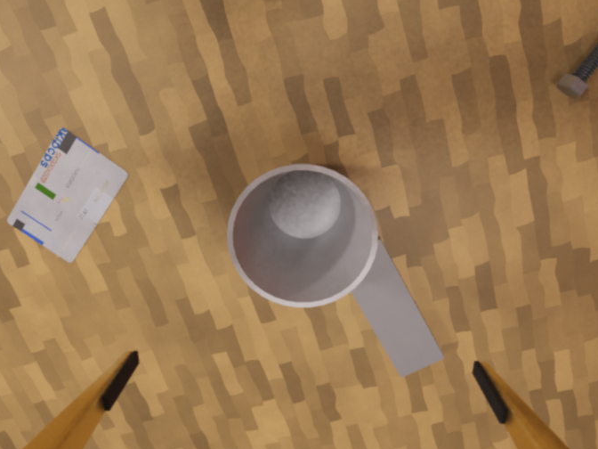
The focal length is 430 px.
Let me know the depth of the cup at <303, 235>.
0.307 metres.
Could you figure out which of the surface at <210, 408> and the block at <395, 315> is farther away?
The surface at <210, 408>.
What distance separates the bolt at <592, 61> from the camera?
0.261 metres.
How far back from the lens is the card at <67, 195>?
0.307 metres.
